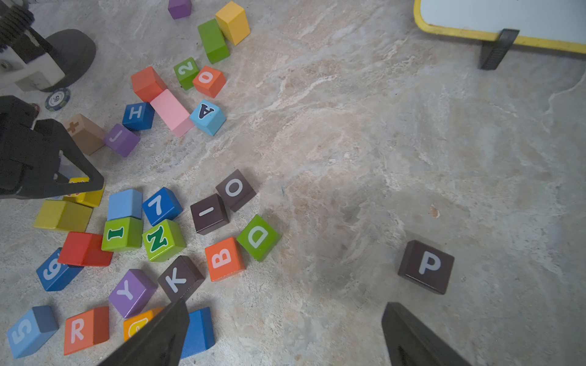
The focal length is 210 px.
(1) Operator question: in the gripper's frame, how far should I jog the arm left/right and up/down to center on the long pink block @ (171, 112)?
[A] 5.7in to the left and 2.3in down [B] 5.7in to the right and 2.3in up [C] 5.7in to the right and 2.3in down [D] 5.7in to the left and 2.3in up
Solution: [D] 5.7in to the left and 2.3in up
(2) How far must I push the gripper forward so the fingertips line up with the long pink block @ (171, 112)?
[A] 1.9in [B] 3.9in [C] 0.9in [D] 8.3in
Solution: [D] 8.3in
